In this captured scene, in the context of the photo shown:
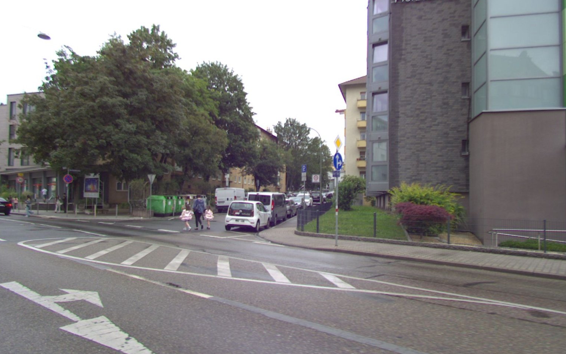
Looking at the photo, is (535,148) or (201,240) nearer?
(201,240)

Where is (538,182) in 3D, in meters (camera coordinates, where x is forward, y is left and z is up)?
(14.77, -9.93, -0.20)

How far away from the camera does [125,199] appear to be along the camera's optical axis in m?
45.1

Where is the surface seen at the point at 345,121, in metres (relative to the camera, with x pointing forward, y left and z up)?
(62.53, -10.47, 9.08)

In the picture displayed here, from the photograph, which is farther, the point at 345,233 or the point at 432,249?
the point at 345,233

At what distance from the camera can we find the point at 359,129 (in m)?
56.7

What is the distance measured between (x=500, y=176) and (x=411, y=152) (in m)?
3.90

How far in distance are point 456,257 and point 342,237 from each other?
4.66 metres

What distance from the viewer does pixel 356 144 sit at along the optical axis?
2227 inches

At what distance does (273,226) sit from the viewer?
22.1m

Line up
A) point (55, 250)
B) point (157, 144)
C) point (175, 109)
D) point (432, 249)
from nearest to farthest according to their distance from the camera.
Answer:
point (55, 250), point (432, 249), point (157, 144), point (175, 109)

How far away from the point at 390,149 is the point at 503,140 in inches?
201

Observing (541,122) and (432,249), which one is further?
(541,122)

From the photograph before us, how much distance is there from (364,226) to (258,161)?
140 feet

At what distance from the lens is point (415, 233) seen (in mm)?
14435

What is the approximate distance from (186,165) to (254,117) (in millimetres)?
25356

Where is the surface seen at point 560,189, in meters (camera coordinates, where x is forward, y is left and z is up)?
(14.59, -10.67, -0.48)

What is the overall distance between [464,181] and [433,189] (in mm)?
3886

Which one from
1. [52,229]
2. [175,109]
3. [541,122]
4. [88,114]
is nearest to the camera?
[541,122]

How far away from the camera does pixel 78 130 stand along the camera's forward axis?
30844mm

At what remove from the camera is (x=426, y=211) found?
12.5 m

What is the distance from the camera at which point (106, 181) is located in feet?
150

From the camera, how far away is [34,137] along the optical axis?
29.0 m
